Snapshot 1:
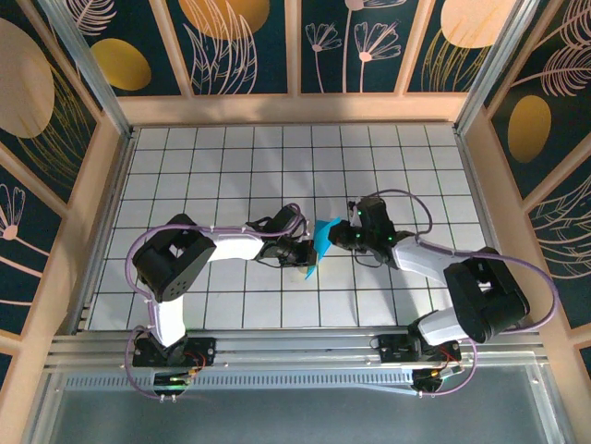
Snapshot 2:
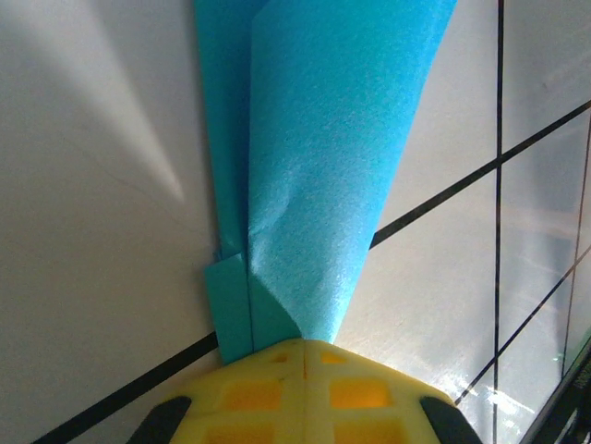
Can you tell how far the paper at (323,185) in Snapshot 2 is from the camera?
0.079 meters
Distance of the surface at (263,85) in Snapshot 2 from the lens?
0.067 meters
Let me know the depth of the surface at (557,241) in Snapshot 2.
0.199 meters
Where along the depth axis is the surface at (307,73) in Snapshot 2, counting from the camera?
0.069 meters
